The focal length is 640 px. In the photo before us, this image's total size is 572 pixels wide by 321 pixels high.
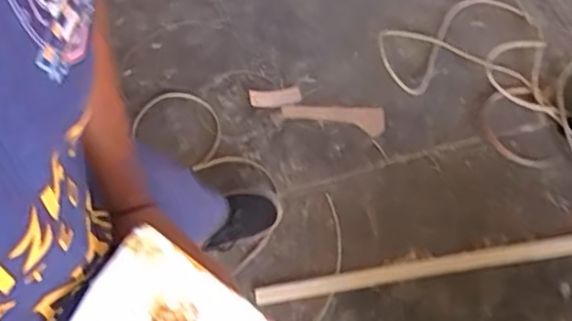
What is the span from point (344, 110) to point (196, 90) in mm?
377

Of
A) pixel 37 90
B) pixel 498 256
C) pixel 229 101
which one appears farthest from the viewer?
pixel 229 101

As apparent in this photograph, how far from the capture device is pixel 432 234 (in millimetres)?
1451

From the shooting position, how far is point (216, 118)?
1.59 m

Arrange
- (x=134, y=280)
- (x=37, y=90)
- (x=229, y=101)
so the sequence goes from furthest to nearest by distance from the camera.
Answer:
(x=229, y=101)
(x=134, y=280)
(x=37, y=90)

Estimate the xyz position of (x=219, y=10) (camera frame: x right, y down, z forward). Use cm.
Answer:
(-18.2, -41.0, 175.4)

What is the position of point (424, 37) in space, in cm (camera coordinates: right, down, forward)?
(36.8, -32.9, 171.6)

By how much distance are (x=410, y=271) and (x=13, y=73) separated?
4.026 ft

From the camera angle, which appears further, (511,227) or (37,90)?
(511,227)

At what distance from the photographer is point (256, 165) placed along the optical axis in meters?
1.53

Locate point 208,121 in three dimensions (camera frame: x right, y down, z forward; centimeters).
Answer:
(-19.3, -9.8, 159.3)

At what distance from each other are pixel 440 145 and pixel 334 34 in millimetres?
423

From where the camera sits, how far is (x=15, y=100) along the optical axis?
0.916 feet

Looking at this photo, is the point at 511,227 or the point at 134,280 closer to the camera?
the point at 134,280

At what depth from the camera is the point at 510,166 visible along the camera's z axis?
5.046ft

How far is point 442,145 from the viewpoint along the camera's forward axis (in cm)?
155.6

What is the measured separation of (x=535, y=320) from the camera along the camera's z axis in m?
1.37

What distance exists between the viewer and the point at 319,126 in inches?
62.30

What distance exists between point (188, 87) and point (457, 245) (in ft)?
2.49

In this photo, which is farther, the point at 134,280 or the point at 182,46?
the point at 182,46

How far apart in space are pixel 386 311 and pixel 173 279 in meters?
1.02

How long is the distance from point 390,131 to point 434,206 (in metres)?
0.21

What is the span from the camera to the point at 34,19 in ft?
0.91
